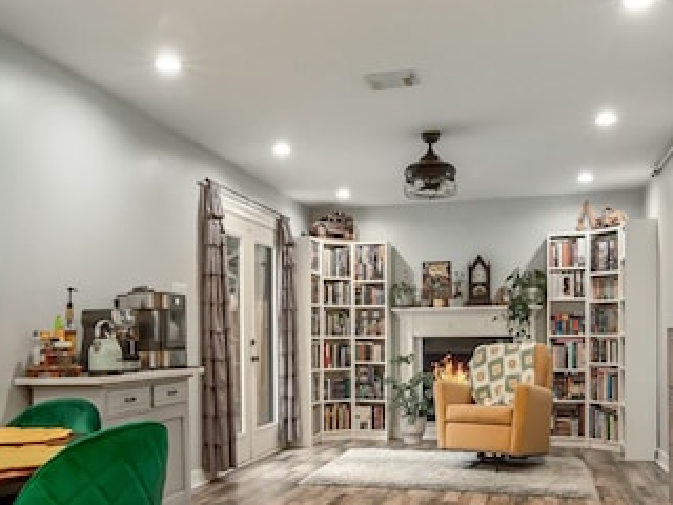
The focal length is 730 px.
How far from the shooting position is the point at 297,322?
7.36m

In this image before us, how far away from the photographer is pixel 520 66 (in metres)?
4.27

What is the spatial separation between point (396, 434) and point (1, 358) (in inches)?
194

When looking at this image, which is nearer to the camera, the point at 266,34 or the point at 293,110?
the point at 266,34

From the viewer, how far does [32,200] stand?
12.7 ft

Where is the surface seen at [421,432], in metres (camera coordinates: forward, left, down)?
(7.36, -0.88, 1.85)

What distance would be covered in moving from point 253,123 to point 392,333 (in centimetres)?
337

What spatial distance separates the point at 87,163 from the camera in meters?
4.37

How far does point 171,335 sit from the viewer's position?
443cm

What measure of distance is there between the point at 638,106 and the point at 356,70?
6.44 ft

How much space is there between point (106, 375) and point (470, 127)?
314 cm

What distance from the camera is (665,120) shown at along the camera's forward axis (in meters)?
5.25

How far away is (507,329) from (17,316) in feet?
16.7

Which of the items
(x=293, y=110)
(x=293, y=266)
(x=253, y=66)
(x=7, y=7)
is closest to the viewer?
(x=7, y=7)

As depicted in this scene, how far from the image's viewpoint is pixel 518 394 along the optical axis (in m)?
5.59

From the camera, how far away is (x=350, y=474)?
5505mm

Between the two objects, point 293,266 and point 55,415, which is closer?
point 55,415

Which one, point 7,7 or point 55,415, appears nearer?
point 55,415

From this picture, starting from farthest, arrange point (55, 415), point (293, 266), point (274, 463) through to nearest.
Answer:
point (293, 266)
point (274, 463)
point (55, 415)

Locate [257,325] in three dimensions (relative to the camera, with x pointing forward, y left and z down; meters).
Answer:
(6.75, 0.73, 0.68)

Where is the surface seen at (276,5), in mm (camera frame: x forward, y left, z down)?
(3510, 271, -1105)

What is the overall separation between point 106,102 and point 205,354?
190 centimetres

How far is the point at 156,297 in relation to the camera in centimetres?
423
